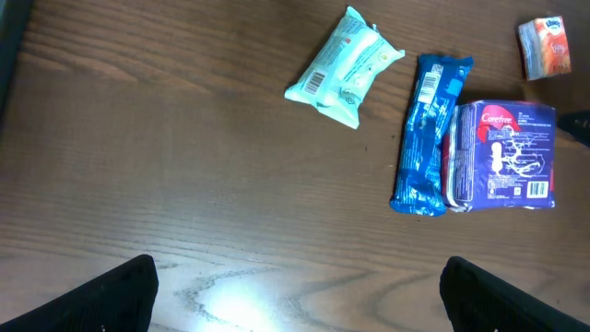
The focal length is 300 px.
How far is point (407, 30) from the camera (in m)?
0.37
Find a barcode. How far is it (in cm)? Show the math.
Location: (314, 83)
Edge pixels: (309, 92), (319, 72)
Apparent size = √((319 − 309)² + (92 − 72)²) = 22 px
Physical size ≈ 2.3 cm
Distance = focal length × physical size ÷ apparent size = 300 × 2.3 ÷ 22 = 31.4 cm
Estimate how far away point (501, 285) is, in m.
0.07
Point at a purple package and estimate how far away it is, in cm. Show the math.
Location: (499, 143)
Edge pixels: (442, 156), (553, 156)
Apparent size = 553 − 442 = 111 px
Physical size ≈ 12.7 cm
Distance = focal length × physical size ÷ apparent size = 300 × 12.7 ÷ 111 = 34.3 cm
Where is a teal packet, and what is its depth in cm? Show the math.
Location: (355, 55)
Edge pixels: (320, 110), (378, 32)
Apparent size = √((378 − 320)² + (110 − 32)²) = 97 px
Physical size ≈ 10.4 cm
Distance = focal length × physical size ÷ apparent size = 300 × 10.4 ÷ 97 = 32.2 cm
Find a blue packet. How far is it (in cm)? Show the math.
Location: (443, 70)
Edge pixels: (416, 213), (446, 56)
Apparent size = √((446 − 416)² + (213 − 56)²) = 160 px
Physical size ≈ 18.8 cm
Distance = focal length × physical size ÷ apparent size = 300 × 18.8 ÷ 160 = 35.2 cm
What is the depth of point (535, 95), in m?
0.41
